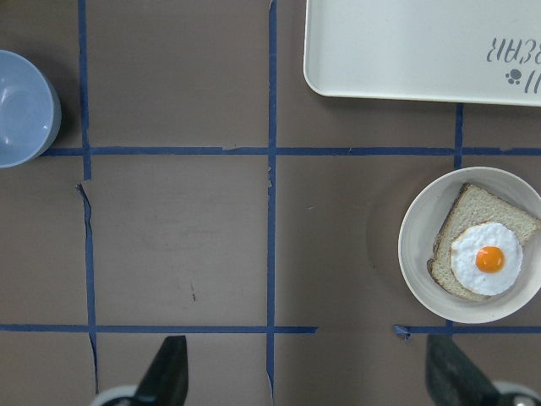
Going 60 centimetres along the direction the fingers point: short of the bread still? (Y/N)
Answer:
N
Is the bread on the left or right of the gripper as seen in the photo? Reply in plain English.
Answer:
right
